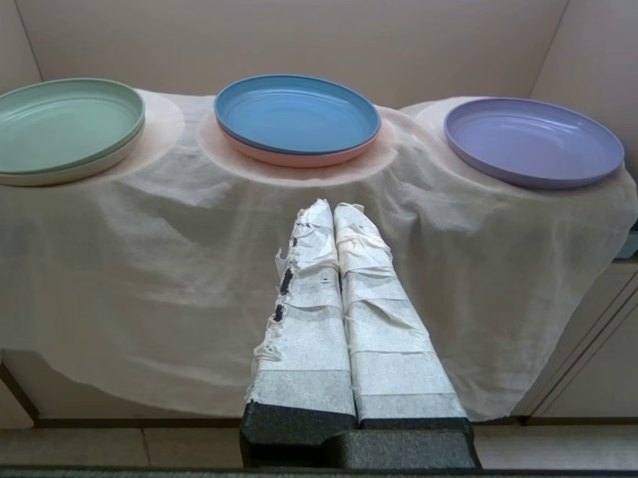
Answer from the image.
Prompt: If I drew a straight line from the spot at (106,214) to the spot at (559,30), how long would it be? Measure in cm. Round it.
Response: Around 70 centimeters.

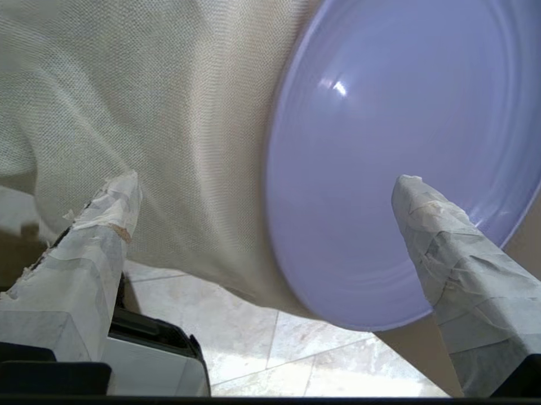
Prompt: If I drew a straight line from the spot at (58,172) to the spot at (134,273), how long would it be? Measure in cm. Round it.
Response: Around 60 centimeters.

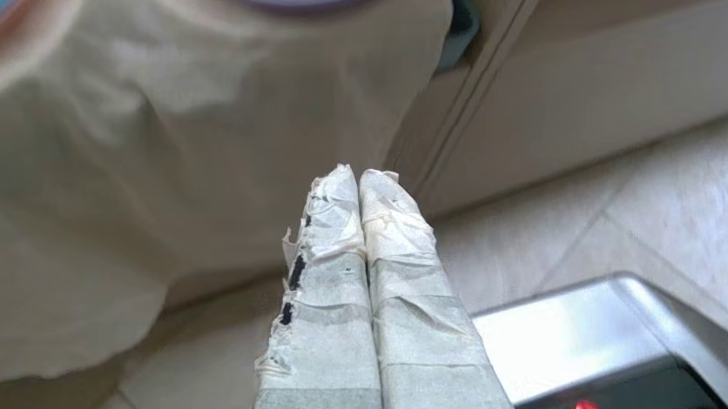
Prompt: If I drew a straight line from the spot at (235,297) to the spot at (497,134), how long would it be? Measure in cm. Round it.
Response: Around 41 centimeters.

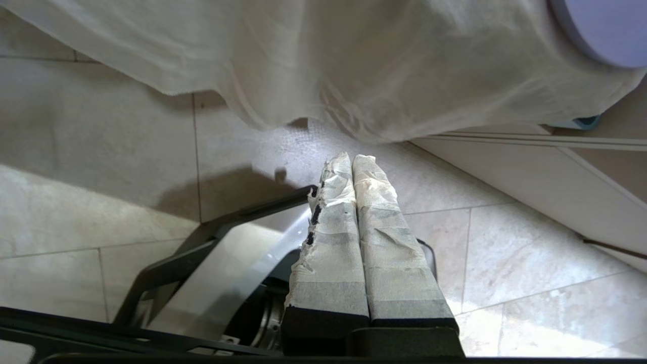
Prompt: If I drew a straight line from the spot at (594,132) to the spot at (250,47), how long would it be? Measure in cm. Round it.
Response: Around 38 centimeters.

